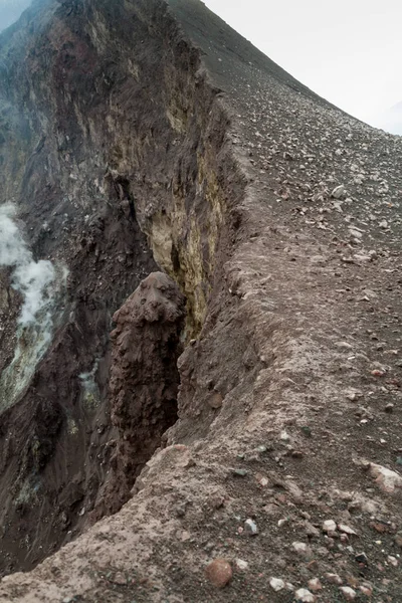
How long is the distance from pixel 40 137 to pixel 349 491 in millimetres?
34548

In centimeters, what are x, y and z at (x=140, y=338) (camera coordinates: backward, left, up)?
(-1057, 146, -88)

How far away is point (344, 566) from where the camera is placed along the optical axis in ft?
8.16

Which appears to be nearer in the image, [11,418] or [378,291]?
[378,291]

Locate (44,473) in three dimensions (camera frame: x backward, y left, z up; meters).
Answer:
(-18.98, 6.75, -7.44)

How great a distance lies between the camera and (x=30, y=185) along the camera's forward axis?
105ft

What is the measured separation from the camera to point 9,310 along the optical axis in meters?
26.2

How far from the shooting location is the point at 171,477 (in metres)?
3.18

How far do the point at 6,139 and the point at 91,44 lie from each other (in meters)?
15.3

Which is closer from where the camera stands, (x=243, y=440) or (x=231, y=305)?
(x=243, y=440)

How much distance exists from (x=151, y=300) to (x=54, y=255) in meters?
17.8

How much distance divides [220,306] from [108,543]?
175 inches

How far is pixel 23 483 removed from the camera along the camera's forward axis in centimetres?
1889

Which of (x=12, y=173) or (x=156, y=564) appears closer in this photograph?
(x=156, y=564)

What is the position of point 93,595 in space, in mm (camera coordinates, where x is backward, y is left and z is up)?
(-2326, 566, -1555)

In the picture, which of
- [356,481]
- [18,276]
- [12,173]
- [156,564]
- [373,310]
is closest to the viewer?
[156,564]

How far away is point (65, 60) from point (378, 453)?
93.9 feet

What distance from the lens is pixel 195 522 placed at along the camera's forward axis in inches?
109

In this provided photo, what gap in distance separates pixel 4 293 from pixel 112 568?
27092 millimetres

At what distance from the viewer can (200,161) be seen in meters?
13.8

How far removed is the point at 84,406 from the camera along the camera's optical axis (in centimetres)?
2042

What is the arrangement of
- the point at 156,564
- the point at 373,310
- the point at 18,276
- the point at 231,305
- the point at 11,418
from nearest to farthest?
the point at 156,564 → the point at 373,310 → the point at 231,305 → the point at 11,418 → the point at 18,276

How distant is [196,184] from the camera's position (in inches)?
567
